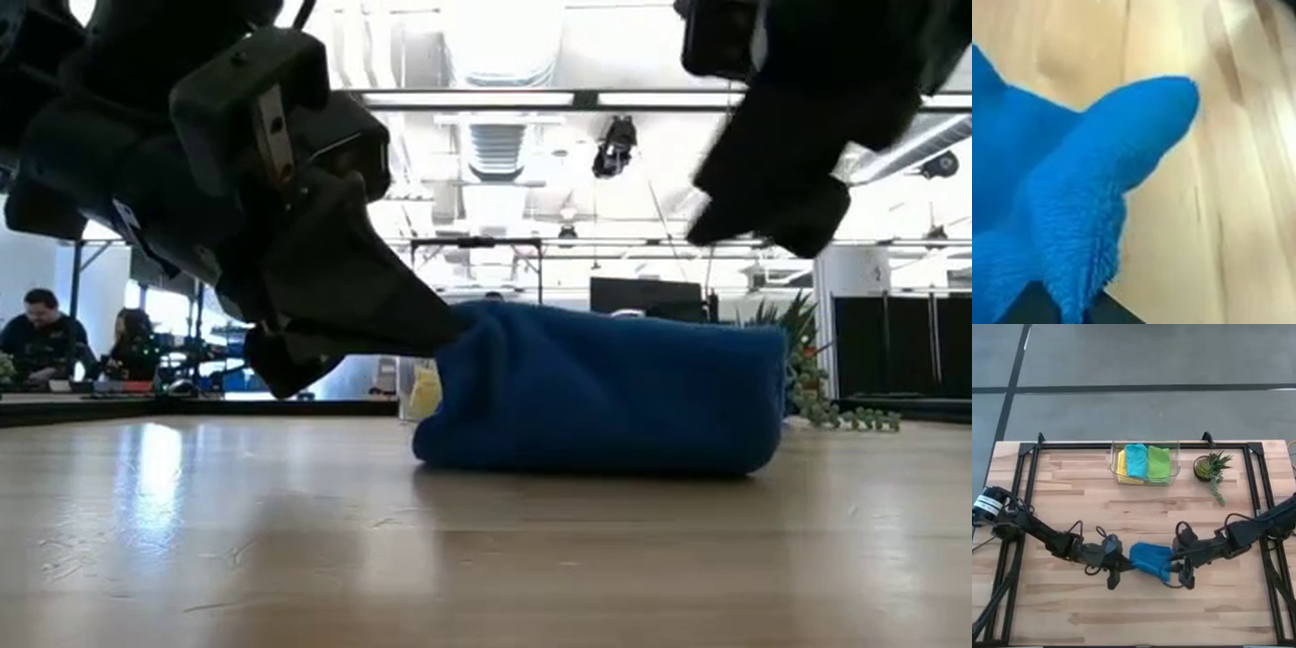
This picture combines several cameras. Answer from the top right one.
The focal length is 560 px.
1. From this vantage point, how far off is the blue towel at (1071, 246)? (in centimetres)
10.5 cm.
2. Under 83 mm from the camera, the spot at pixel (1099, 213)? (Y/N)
N.
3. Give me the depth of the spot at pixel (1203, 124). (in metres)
0.308 m.
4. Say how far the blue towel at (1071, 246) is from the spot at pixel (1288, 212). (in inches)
8.4 in.
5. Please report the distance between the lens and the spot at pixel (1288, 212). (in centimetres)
30.0 cm.
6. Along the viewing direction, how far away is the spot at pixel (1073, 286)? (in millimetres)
97 mm.
